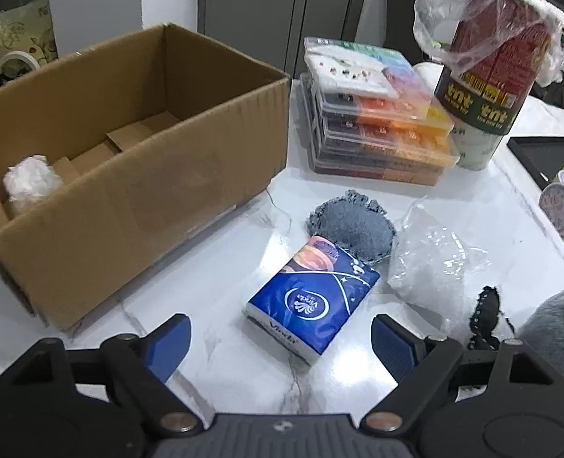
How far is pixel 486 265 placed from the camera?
10.40 inches

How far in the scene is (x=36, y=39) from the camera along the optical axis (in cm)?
64.9

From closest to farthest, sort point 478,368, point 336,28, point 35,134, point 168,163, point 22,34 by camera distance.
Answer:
point 478,368 → point 168,163 → point 35,134 → point 22,34 → point 336,28

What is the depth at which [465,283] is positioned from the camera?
0.250 metres

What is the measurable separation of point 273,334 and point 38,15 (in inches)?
38.48

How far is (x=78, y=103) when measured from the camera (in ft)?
0.817

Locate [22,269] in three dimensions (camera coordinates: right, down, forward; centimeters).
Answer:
(-11.9, 1.8, 12.9)

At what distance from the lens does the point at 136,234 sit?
0.591 ft

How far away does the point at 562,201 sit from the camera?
66.3 cm

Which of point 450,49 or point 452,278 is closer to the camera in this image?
point 452,278

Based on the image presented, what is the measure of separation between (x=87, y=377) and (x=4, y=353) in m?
0.152

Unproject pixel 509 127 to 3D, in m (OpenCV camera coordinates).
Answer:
(0.247, -0.112, 0.313)

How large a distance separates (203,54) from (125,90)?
83 millimetres

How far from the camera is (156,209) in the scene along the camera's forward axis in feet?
0.598

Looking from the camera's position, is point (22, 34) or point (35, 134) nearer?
point (35, 134)

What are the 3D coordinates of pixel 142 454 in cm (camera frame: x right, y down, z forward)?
(-2.4, 3.8, 4.7)

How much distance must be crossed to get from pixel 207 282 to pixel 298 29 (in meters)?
1.701

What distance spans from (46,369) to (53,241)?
8.1 centimetres

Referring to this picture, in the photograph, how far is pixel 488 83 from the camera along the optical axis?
277mm

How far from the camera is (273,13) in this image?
1.492 metres

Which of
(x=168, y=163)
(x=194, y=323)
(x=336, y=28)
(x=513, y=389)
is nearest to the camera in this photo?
(x=513, y=389)

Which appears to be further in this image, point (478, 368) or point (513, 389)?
point (478, 368)

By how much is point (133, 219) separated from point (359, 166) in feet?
0.666
